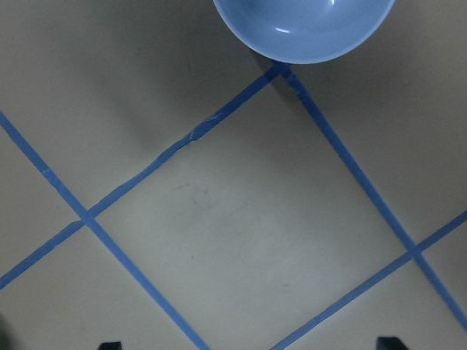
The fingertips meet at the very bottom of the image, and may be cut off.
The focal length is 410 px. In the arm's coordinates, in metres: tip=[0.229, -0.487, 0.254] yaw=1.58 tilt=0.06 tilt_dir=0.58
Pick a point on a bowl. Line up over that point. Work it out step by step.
Bowl: pixel (304, 25)
Going straight down, the gripper lands at: (220, 217)
Gap right in the image ~ 0.078 m
Gap up in the image ~ 0.177 m
Image right, in the arm's axes = (cos(yaw), sin(yaw)) = (cos(1.58), sin(1.58)) = (-0.009, 1.000)
Image up, in the arm's axes = (-sin(yaw), cos(yaw)) = (-1.000, -0.009)
Move = gap right * image right + gap up * image up = 0.078 * (-0.009, 1.000) + 0.177 * (-1.000, -0.009) = (-0.178, 0.076) m
New position = tip + move = (0.229, -0.487) + (-0.178, 0.076) = (0.051, -0.411) m
Distance to move = sqrt((-0.178)**2 + 0.076**2) = 0.194 m
Lined up already (within 0.02 m)? 0.194 >= 0.02, so no
